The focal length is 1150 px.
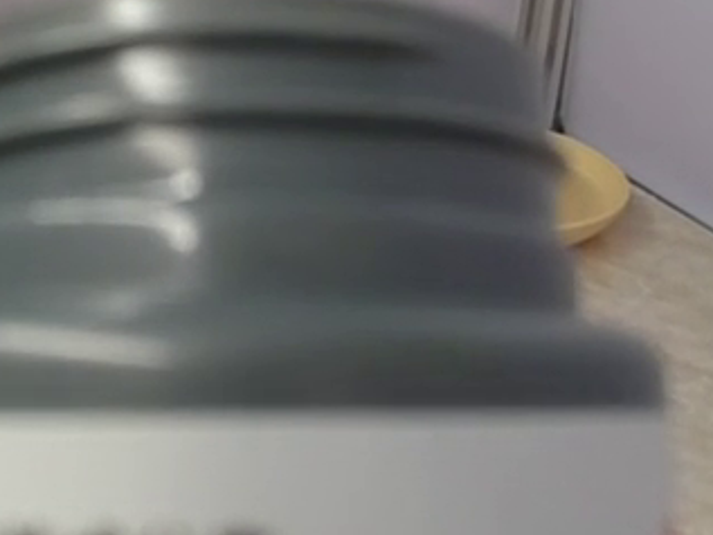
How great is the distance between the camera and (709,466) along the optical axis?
1.693 ft

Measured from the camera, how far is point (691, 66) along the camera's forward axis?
81.0 centimetres

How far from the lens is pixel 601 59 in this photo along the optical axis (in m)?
0.895

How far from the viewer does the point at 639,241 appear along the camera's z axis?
733 mm

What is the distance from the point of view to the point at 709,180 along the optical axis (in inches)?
31.85

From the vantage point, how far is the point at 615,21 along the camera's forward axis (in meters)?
0.872

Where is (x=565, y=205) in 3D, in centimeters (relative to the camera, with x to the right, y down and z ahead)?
(13.5, -4.0, 74.3)

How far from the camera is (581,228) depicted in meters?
0.690

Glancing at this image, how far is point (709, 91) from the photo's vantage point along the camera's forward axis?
798mm

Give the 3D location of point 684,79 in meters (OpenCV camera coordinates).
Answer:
(0.238, -0.134, 0.818)

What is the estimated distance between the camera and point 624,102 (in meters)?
0.878

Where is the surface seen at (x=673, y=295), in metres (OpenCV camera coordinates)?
(0.185, 0.017, 0.667)
